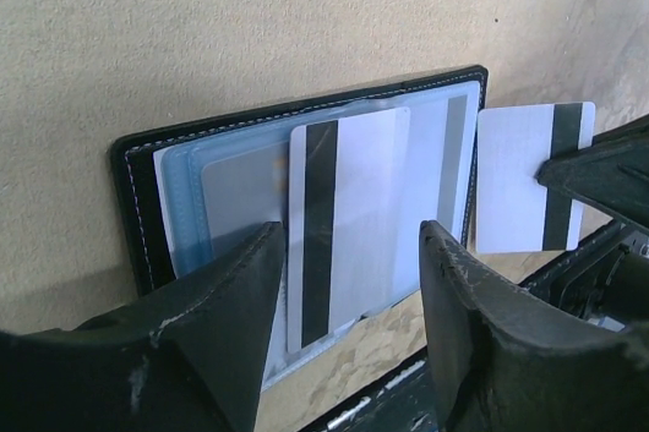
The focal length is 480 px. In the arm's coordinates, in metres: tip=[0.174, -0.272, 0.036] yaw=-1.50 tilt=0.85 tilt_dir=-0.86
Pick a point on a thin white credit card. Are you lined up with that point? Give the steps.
Thin white credit card: at (521, 217)
Going straight down, the gripper lands at: (318, 212)
Offset right in the picture ≈ 0.118 m
Offset up in the picture ≈ -0.040 m
Picture right, in the arm's axes = (cos(yaw), sin(yaw)) = (cos(-1.50), sin(-1.50)) = (0.071, -0.997)
Picture up, in the arm's axes = (-sin(yaw), cos(yaw)) = (0.997, 0.071)
Move = offset right × picture right + offset up × picture up = 0.118 × (0.071, -0.997) + (-0.040) × (0.997, 0.071) = (-0.032, -0.120) m
New position = tip + move = (0.174, -0.272) + (-0.032, -0.120) = (0.142, -0.392) m
Length of the move = √((-0.032)² + (-0.120)²) = 0.124 m
Lined up (within 0.02 m)? 0.124 ≥ 0.02, so no
